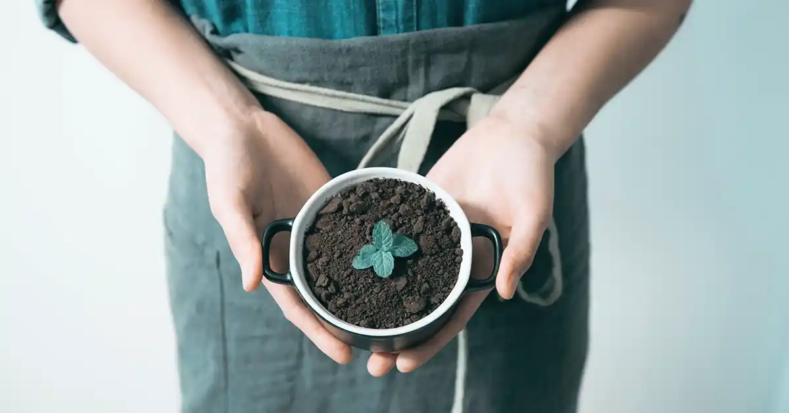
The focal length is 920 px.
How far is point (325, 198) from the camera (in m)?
0.63
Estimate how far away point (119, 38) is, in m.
0.67
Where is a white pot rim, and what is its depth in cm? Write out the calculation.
Position in the image: (321, 202)
Opposite edges: (291, 235), (469, 260)
Apparent size = √((469 - 291)² + (260 - 235)²) = 180 px
True size ≈ 11.8 cm
Distance from the camera = focal length · true size / apparent size = 920 · 11.8 / 180 = 60.3 cm
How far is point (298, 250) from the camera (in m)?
0.60
